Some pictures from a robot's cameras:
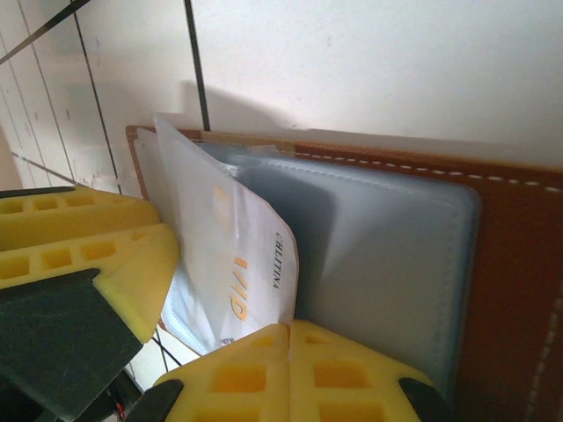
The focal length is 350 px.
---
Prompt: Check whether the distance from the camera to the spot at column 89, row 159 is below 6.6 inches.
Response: no

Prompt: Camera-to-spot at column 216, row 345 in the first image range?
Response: 5.1 inches

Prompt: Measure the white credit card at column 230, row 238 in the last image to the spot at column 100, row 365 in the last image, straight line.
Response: 2.5 inches

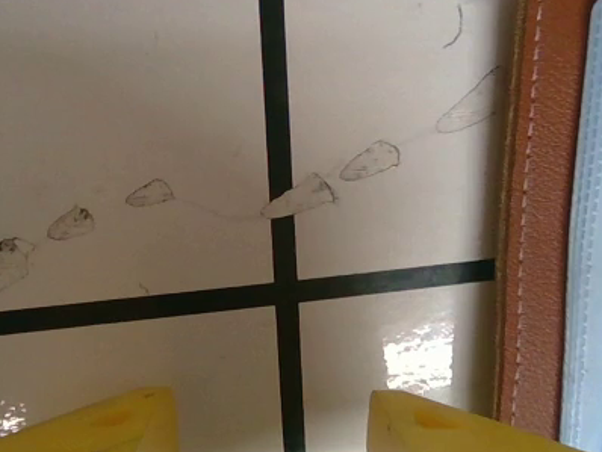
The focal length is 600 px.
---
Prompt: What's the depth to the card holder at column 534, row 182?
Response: 4.0 inches

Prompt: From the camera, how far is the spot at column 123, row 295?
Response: 3.7 inches

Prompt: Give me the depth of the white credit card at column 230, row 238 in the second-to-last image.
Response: 4.0 inches

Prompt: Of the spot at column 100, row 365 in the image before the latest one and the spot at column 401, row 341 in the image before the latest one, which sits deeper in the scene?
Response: the spot at column 100, row 365 in the image before the latest one

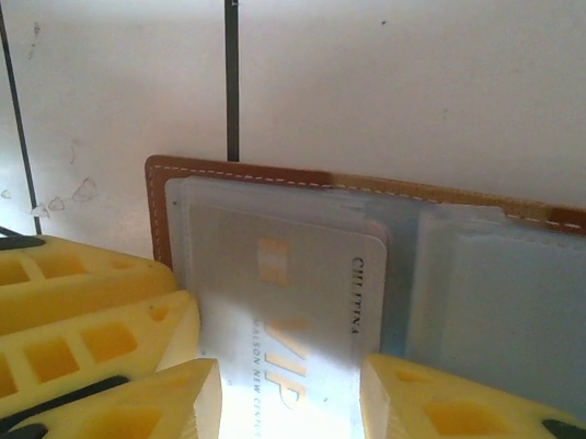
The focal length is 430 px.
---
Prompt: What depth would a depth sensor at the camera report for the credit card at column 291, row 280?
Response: 3.7 inches

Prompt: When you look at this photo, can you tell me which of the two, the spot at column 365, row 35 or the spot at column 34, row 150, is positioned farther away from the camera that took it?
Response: the spot at column 34, row 150

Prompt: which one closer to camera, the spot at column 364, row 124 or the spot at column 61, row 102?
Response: the spot at column 364, row 124

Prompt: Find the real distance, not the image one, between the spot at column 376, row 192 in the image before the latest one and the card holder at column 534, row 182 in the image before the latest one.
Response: 1.0 inches

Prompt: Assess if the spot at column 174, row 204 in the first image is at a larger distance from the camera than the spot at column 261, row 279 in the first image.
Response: yes

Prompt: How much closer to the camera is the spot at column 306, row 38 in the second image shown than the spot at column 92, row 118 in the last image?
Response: 1.7 inches

